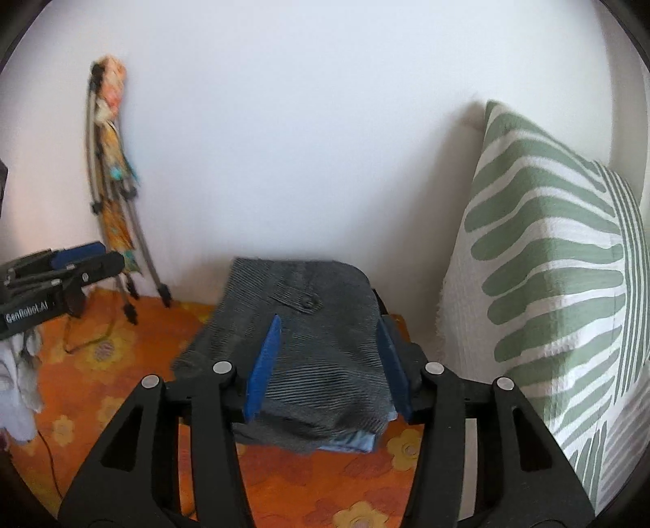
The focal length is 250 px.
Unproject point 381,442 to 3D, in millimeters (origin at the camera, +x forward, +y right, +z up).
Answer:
(259, 72, -235)

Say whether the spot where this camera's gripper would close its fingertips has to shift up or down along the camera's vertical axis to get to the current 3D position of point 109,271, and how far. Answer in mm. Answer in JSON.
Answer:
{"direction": "up", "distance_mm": 28}

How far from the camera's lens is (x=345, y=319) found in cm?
28.3

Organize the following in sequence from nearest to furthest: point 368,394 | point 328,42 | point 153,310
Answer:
point 368,394 < point 328,42 < point 153,310

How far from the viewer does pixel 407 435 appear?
0.265 meters

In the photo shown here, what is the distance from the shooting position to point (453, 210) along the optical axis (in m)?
0.353

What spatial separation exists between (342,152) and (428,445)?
1.088 feet

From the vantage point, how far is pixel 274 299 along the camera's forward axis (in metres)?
0.302

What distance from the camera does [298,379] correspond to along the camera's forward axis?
20.3 centimetres

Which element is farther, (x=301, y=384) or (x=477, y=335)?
(x=477, y=335)

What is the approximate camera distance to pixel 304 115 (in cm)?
29.2

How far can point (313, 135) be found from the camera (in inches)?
12.08

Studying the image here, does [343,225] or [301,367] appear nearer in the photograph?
[301,367]

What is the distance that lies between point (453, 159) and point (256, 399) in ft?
1.214

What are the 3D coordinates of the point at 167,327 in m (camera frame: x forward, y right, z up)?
(0.394, -0.294, -0.126)

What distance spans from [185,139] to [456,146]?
393 millimetres

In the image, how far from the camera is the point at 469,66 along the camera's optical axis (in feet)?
0.760

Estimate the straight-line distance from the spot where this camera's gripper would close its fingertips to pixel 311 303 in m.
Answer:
0.175

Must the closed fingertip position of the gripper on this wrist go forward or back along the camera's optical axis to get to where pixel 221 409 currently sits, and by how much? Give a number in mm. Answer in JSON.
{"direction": "back", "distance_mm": 74}

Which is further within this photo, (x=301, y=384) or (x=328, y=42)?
(x=328, y=42)

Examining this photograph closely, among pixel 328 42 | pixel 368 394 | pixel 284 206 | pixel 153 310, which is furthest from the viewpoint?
pixel 153 310

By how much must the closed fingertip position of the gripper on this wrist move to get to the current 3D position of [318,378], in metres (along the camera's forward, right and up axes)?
(0.074, -0.007, -0.067)

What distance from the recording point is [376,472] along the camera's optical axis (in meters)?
0.221

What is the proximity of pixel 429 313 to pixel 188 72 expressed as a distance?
1.924 feet

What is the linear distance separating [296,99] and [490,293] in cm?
33.9

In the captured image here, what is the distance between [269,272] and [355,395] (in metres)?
0.190

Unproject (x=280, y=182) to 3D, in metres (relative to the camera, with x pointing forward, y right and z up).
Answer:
(0.341, -0.063, 0.109)
